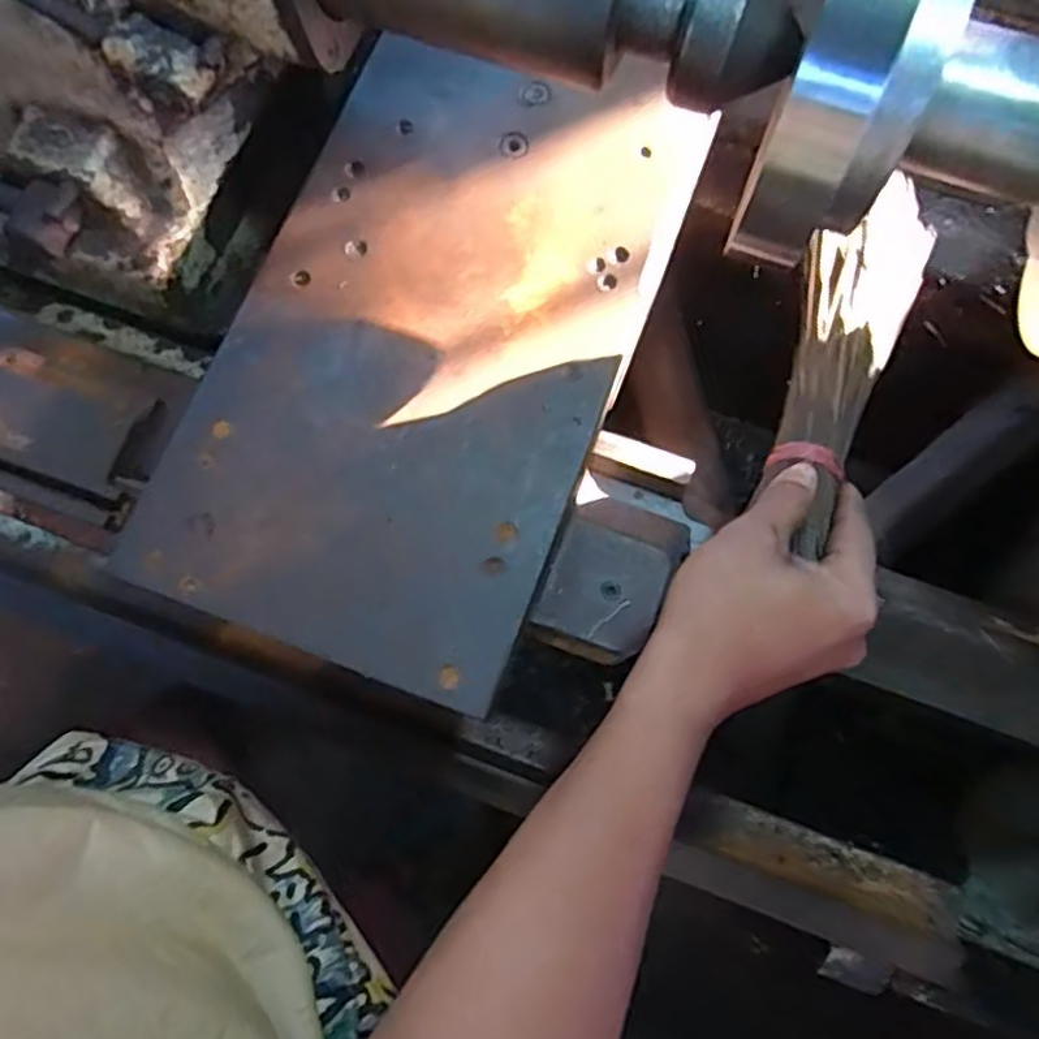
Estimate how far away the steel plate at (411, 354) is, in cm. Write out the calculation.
Edge pixels: (630, 55), (376, 682)
Actual size parallel to the image plane ≈ 38.9 cm
Size in the image = √((630 - 376)² + (682 - 55)²) = 676 px
Focal length ≈ 780 px
Depth = focal length × actual size / size in the image = 780 × 38.9 / 676 = 44.9 cm
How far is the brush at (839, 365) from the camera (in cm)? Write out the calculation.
Edge pixels: (914, 183), (792, 549)
Actual size parallel to the image plane ≈ 21.4 cm
Size in the image = √((914 - 792)² + (549 - 183)²) = 386 px
Depth = focal length × actual size / size in the image = 780 × 21.4 / 386 = 43.2 cm
